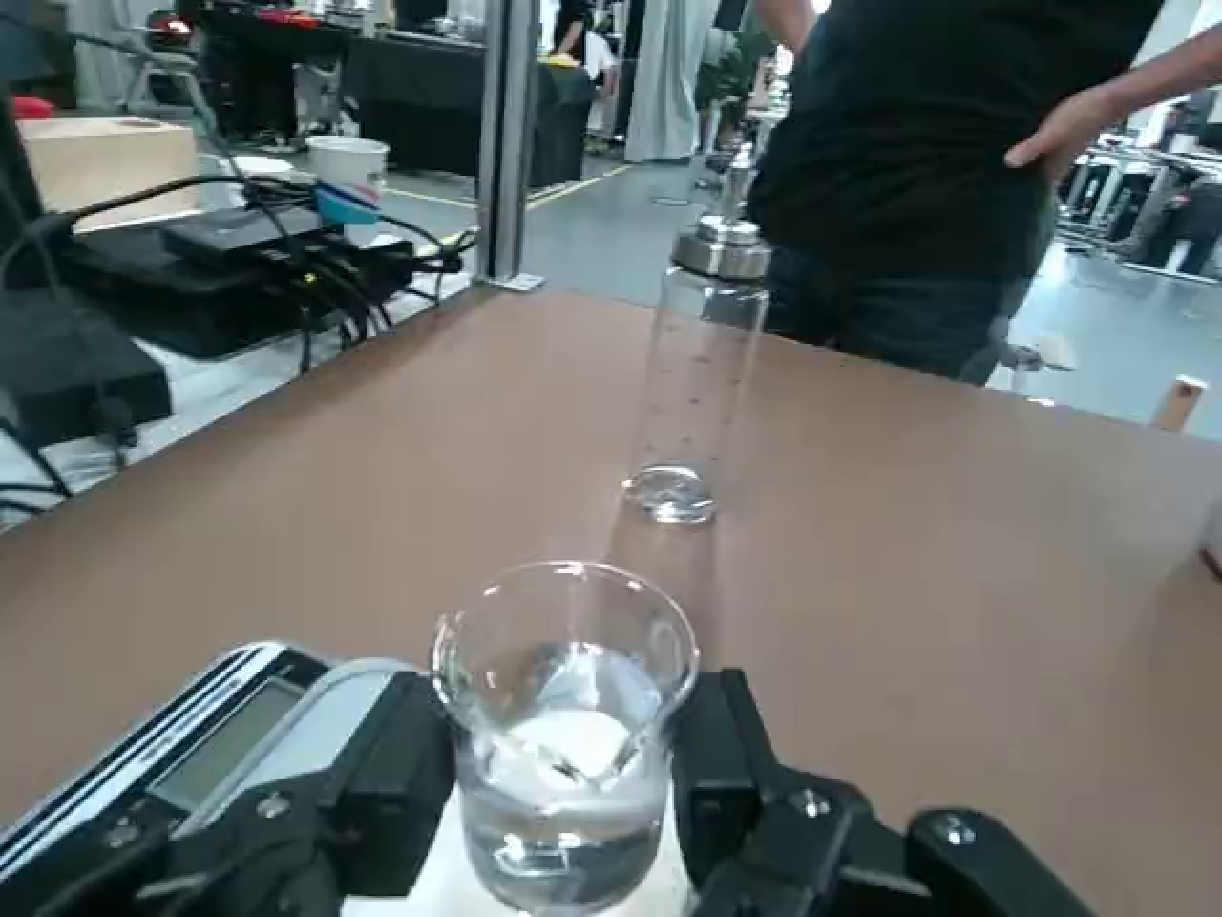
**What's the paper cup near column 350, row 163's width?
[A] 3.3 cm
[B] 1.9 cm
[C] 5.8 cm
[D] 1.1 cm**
[C]

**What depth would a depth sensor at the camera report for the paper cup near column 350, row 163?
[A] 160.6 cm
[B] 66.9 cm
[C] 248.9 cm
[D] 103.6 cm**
[B]

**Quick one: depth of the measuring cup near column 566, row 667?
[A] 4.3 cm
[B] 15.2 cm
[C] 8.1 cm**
[B]

